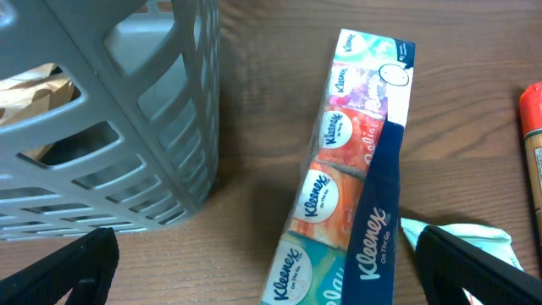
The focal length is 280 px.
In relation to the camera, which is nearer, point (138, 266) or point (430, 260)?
point (430, 260)

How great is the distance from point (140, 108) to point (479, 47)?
413 millimetres

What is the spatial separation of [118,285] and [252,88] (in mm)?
221

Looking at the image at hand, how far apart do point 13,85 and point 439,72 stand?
42.6 cm

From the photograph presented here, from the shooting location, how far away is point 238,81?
0.311 meters

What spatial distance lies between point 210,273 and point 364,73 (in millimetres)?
210

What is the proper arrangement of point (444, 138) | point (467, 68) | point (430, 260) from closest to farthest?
point (430, 260) → point (444, 138) → point (467, 68)

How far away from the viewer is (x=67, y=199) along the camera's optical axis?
0.104 m

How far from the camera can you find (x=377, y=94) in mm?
225

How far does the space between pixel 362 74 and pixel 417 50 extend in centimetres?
15.2

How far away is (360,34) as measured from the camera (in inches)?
10.64

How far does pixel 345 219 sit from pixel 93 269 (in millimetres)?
139

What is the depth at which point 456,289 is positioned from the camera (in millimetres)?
80

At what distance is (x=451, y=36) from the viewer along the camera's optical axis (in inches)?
13.74

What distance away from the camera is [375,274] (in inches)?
6.35

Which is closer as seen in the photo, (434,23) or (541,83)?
(541,83)

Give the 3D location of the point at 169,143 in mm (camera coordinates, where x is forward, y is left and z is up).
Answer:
(110, 40, 3)

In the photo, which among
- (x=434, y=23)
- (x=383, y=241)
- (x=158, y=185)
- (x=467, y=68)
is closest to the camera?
(x=158, y=185)

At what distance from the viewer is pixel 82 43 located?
55 millimetres

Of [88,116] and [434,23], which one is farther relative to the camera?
[434,23]

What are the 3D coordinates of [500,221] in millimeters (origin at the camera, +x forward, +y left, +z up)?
(234, -200, -60)

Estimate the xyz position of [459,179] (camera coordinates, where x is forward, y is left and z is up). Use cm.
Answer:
(25.3, -17.7, -2.6)

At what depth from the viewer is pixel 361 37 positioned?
266mm
